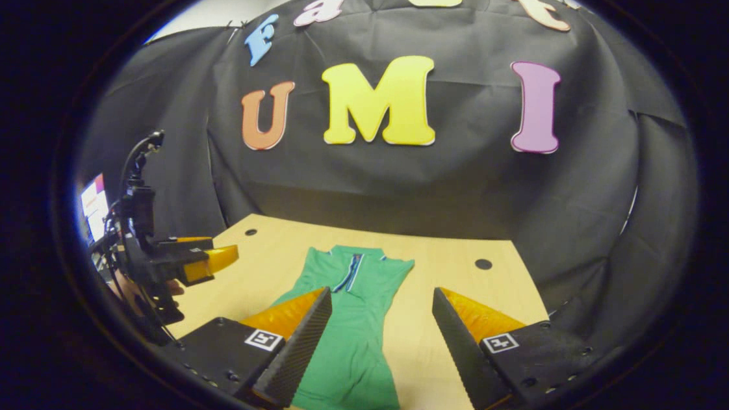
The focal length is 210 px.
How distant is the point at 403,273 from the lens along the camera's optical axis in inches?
19.10

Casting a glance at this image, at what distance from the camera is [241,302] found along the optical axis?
386 millimetres

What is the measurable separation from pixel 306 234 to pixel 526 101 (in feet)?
2.76

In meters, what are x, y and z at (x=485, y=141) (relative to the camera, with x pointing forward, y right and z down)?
(0.454, 0.314, -0.191)

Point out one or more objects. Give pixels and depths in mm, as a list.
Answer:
- polo shirt (352, 338): 316 mm

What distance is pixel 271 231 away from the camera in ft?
2.40

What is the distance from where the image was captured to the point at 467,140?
0.47m

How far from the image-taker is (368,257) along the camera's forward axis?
560 mm

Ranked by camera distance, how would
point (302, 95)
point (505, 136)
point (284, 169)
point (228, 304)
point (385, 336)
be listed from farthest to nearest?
1. point (284, 169)
2. point (302, 95)
3. point (505, 136)
4. point (228, 304)
5. point (385, 336)

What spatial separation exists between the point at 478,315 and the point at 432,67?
621mm

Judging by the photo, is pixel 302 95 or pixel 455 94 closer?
pixel 455 94

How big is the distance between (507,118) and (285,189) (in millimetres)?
775

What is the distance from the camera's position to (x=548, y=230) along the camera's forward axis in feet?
1.52

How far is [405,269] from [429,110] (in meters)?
0.48

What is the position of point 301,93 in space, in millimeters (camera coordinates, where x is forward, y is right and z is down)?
(599, -227, -429)

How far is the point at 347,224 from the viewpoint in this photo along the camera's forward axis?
0.74 metres

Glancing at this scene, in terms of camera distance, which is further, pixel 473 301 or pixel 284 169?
pixel 284 169

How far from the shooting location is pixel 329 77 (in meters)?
0.55
